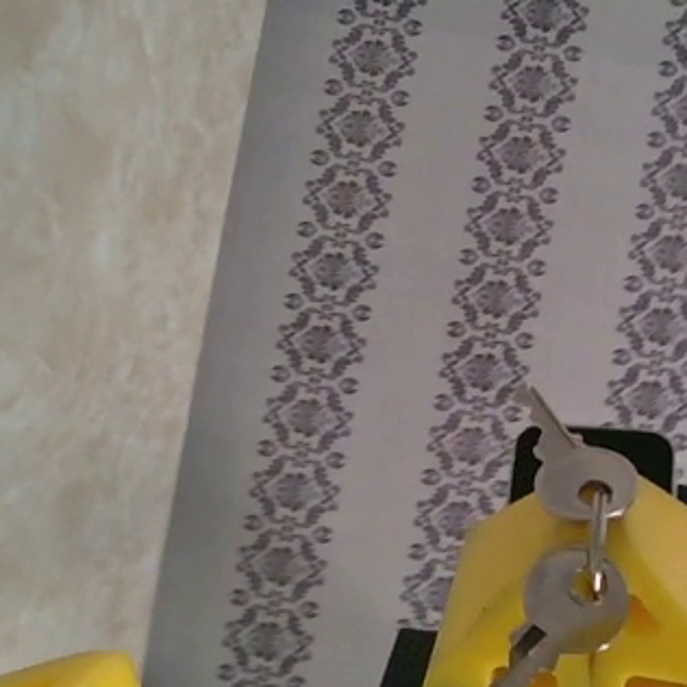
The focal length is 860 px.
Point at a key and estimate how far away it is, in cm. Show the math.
Location: (575, 468)
Edges: (539, 497), (581, 442)
Size in the image = sqrt((581 - 539)^2 + (497 - 442)^2) = 69 px
Actual size ≈ 1.0 cm
Depth = focal length * actual size / size in the image = 860 * 1.0 / 69 = 12.5 cm
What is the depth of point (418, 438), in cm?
68.3
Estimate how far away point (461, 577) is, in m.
0.138
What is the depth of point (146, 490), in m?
0.545
